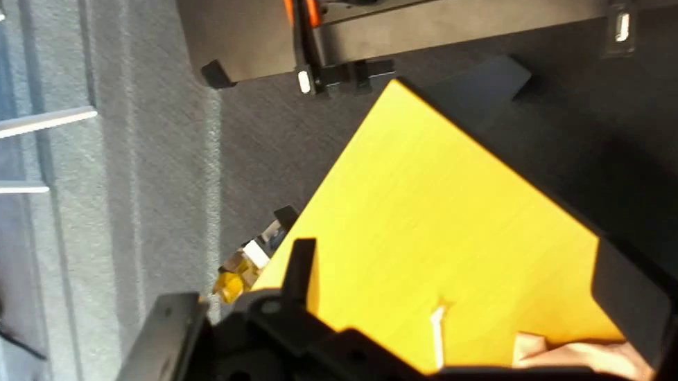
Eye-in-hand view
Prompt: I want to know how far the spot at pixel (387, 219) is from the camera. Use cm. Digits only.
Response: 51.5

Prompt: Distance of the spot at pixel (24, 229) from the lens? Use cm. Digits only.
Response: 220.9

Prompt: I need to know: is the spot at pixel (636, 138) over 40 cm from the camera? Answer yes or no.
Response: Yes

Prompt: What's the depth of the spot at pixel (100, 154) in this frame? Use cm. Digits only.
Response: 188.8

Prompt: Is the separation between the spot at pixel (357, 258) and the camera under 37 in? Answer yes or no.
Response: Yes

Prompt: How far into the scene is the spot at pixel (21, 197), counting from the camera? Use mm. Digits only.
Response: 2158

